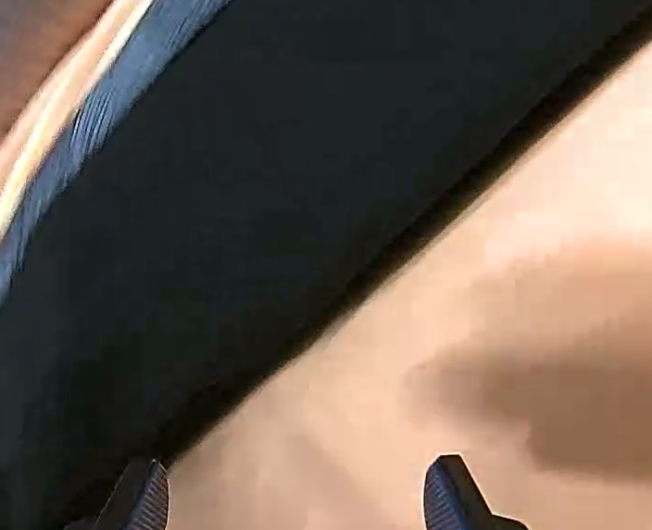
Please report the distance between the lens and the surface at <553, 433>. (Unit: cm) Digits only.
13.7
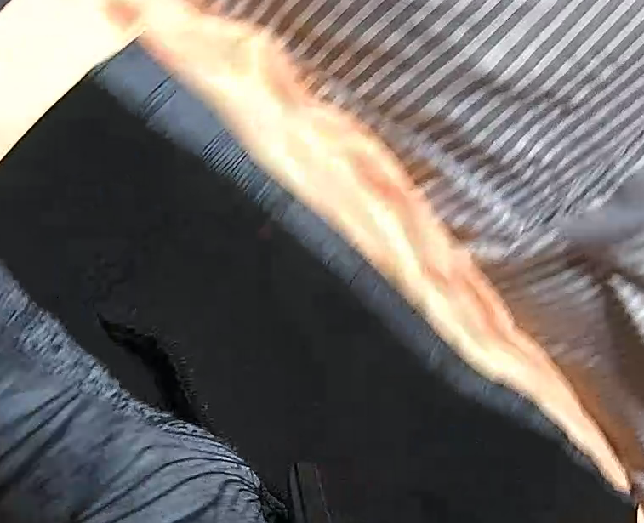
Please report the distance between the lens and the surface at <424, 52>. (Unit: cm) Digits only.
35.1
